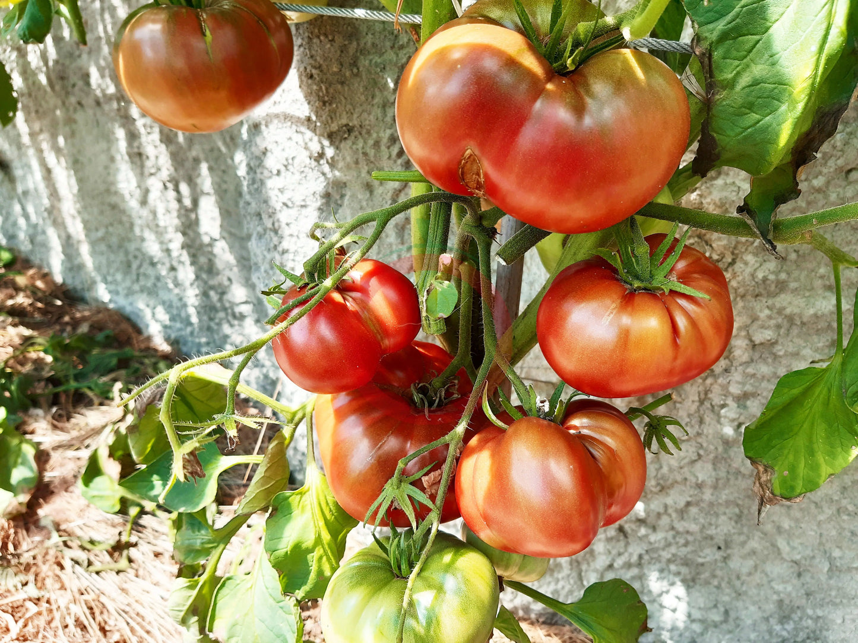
Query: Along the camera's viewing axis, how much farther is the green leaf at 306,536 than the ripe red tomato at 634,327?
Result: roughly 122 millimeters
Query: Distance of the spot at pixel 515,476 from camera < 700 millimeters? Answer yes or no.
Result: yes
Query: distance camera the green calyx at 646,262
Result: roughly 299 millimeters
Query: Where along the depth axis is the spot at pixel 746,294, counting from the camera?
Result: roughly 470 millimeters
Query: 200 millimeters — is the wilted leaf at 187,489 closer than that to the camera? Answer yes or no.
Result: no
Query: Quick one: the green unripe tomato at 509,560 nearer the lens than the spot at pixel 307,85? Answer yes or no.
Result: yes
Query: i need the depth for the spot at pixel 321,104
Result: roughly 582 millimeters
